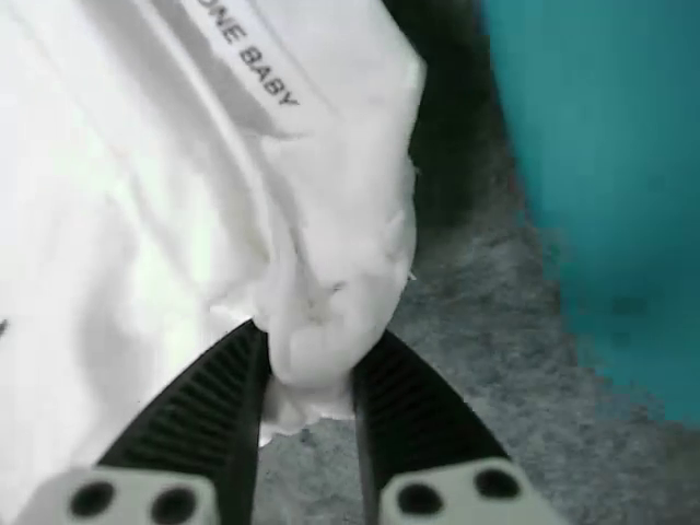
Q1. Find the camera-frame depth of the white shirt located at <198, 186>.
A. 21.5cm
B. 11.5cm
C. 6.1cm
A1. B

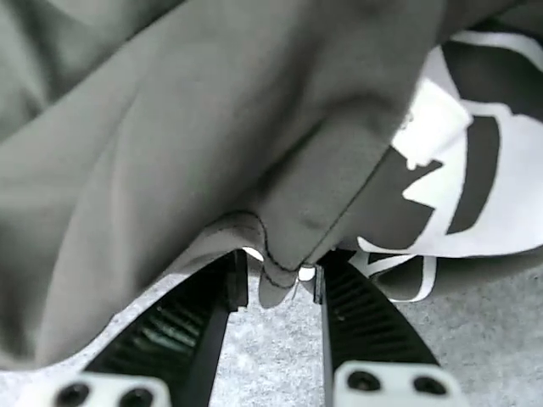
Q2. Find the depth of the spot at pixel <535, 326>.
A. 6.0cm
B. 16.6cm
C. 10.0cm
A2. B

